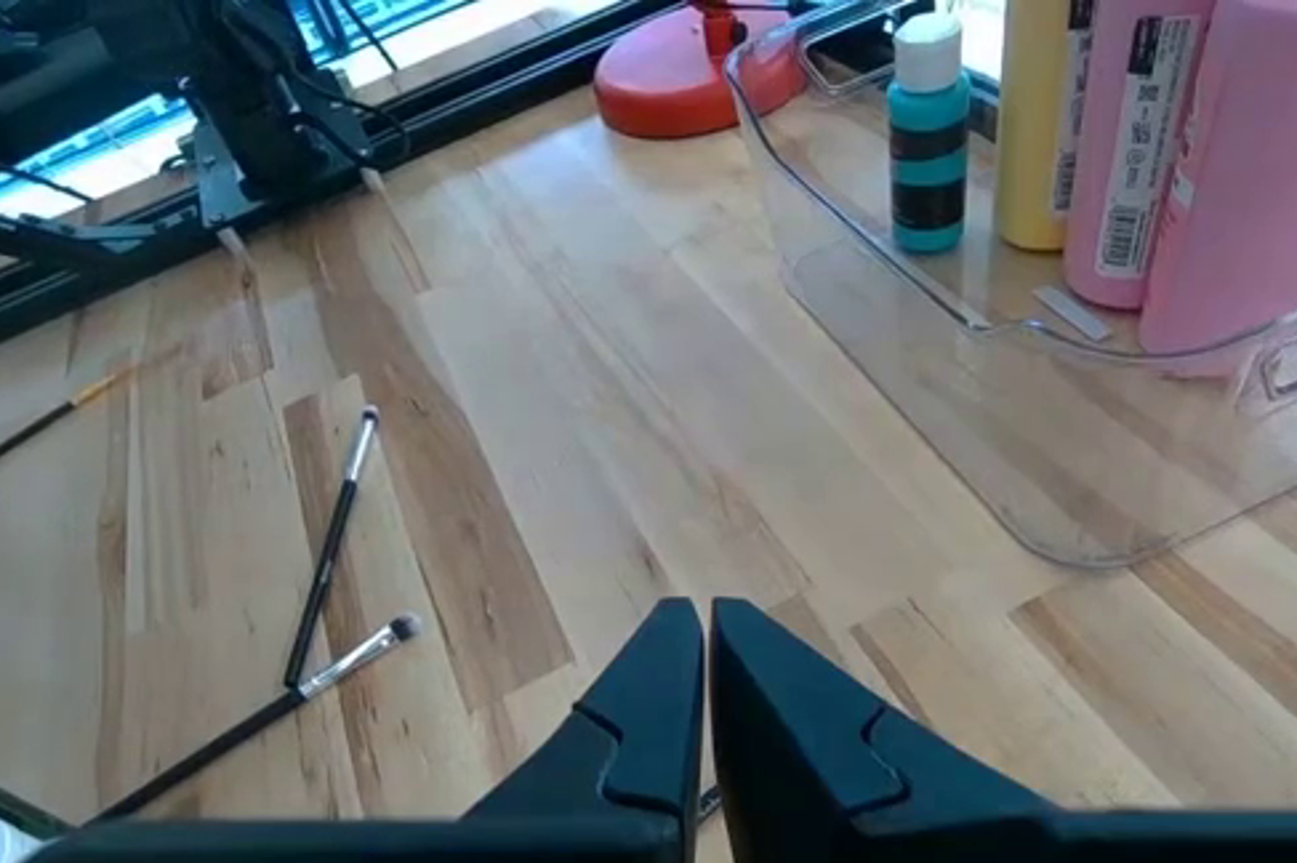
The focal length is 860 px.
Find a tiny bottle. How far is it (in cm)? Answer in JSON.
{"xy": [930, 83], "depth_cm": 35.6}
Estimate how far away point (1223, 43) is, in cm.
25.0
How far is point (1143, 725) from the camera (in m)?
0.25
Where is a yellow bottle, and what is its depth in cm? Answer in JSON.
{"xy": [1045, 62], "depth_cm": 33.4}
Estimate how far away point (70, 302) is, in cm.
59.5
